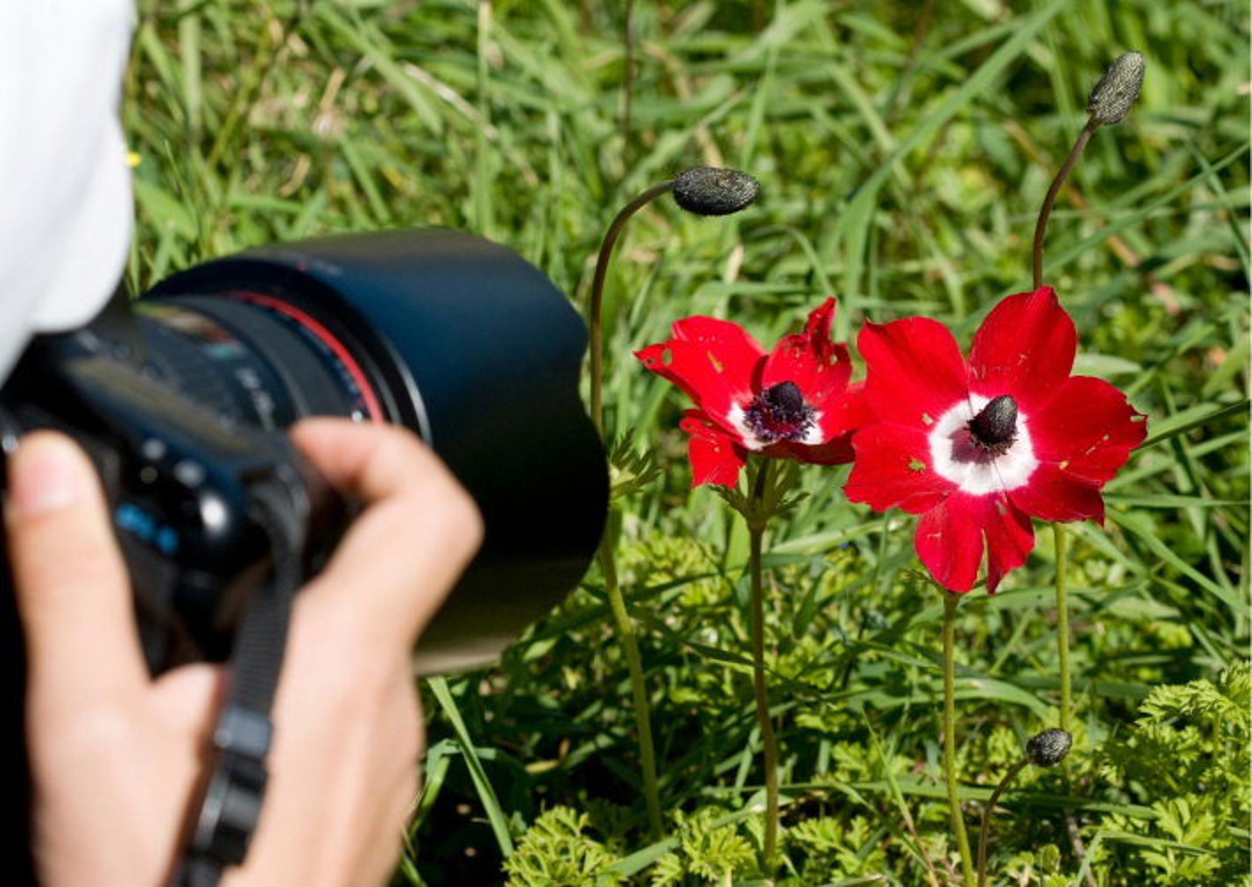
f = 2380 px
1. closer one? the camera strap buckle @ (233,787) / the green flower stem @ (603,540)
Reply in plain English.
Checking the camera strap buckle @ (233,787) against the green flower stem @ (603,540), the one with less depth is the camera strap buckle.
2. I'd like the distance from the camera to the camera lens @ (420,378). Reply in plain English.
Measured from the camera, the camera lens @ (420,378) is 48.3 cm away.
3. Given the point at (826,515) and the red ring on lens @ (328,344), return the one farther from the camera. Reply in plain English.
Comparing the red ring on lens @ (328,344) and the point at (826,515), the more distant object is the point at (826,515).
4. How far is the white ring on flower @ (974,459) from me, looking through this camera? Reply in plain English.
The white ring on flower @ (974,459) lies at roughly 52.8 cm from the camera.
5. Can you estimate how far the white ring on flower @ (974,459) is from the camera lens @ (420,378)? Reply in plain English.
The camera lens @ (420,378) and the white ring on flower @ (974,459) are 12.8 cm apart.
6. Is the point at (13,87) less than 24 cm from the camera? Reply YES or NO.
NO
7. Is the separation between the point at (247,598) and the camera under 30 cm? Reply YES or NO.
NO
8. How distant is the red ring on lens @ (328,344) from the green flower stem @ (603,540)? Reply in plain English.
Measured in 3D, the distance from the green flower stem @ (603,540) to the red ring on lens @ (328,344) is 8.0 cm.
